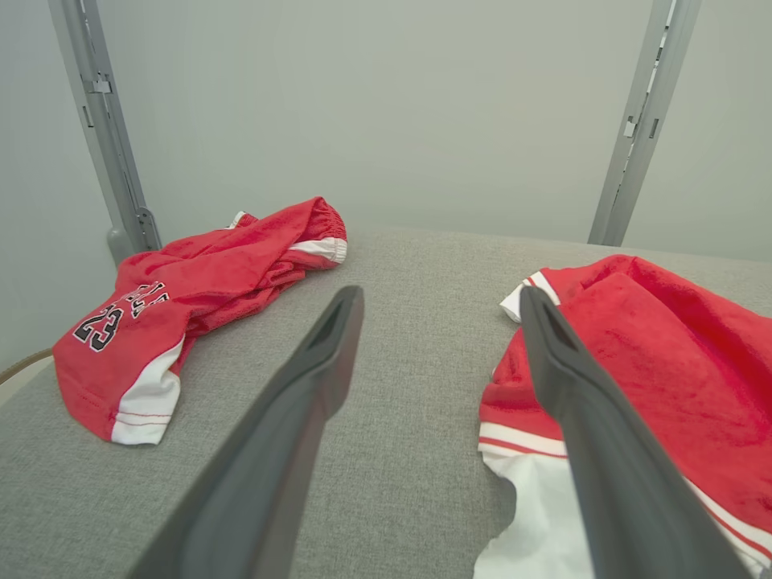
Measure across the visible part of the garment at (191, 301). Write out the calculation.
Physical size: about 23.1 cm
Edges: (74, 417), (287, 207)
Size in the image = sqrt((287 - 74)^2 + (417 - 207)^2) = 299 px
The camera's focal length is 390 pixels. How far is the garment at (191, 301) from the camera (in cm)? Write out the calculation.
Depth = focal length * physical size / size in the image = 390 * 23.1 / 299 = 30.1 cm
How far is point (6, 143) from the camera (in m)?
0.507
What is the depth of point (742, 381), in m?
0.261
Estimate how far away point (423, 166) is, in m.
0.774
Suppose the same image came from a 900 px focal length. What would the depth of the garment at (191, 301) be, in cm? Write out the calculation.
Depth = focal length * physical size / size in the image = 900 * 23.1 / 299 = 69.5 cm
